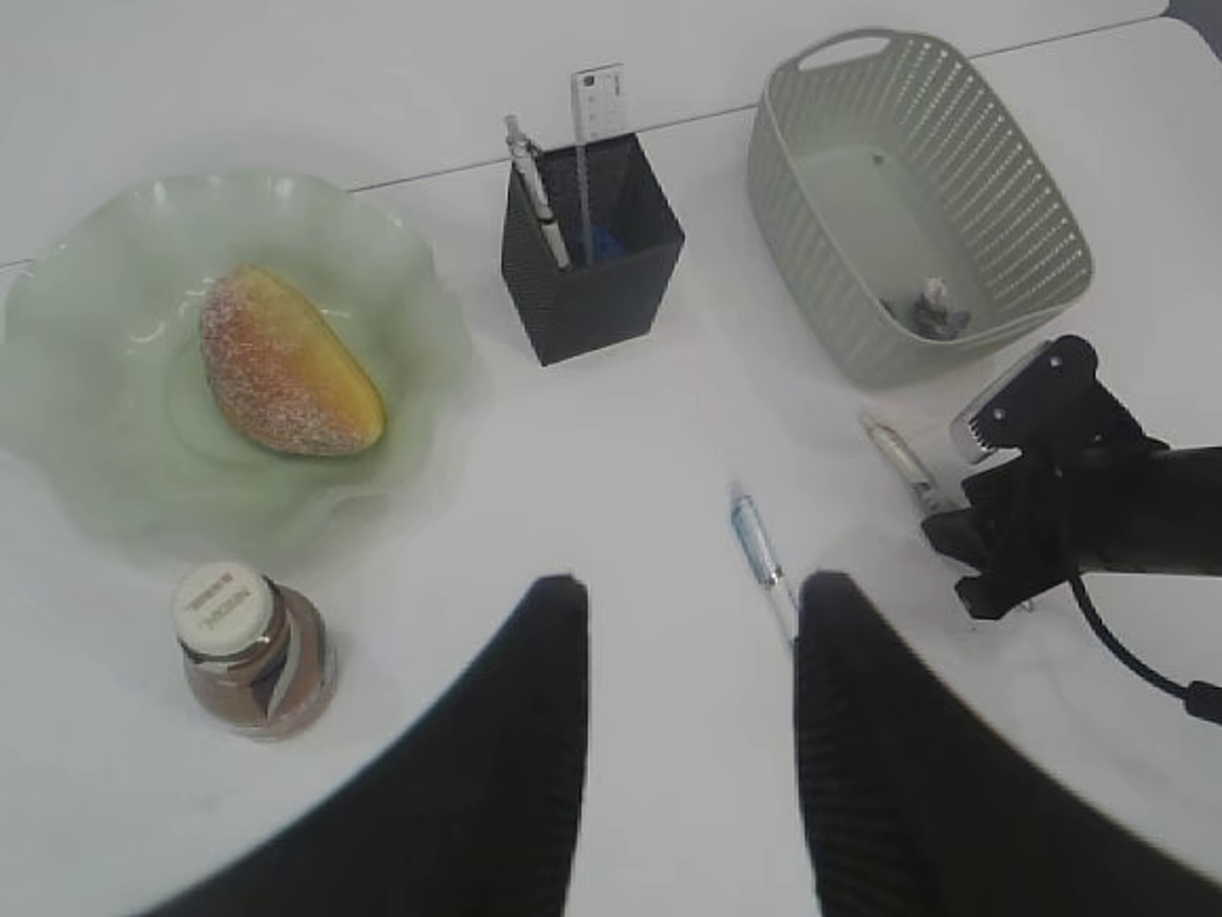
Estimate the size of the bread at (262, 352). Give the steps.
Real size ~ 10.9 cm
Edge pixels: (213, 287), (340, 455)
Apparent size = sqrt((340 - 213)**2 + (455 - 287)**2) = 211 px
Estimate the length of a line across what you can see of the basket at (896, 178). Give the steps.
Real size ~ 17.7 cm
Edge pixels: (780, 267), (1021, 133)
Apparent size = sqrt((1021 - 780)**2 + (267 - 133)**2) = 276 px
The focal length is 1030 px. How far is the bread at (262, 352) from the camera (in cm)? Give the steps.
Depth = focal length * real size / apparent size = 1030 * 10.9 / 211 = 53.2 cm
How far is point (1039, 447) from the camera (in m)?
0.487
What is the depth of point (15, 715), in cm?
48.8
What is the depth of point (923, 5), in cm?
83.2
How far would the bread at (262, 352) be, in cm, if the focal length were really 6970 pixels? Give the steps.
Depth = focal length * real size / apparent size = 6970 * 10.9 / 211 = 360.1 cm
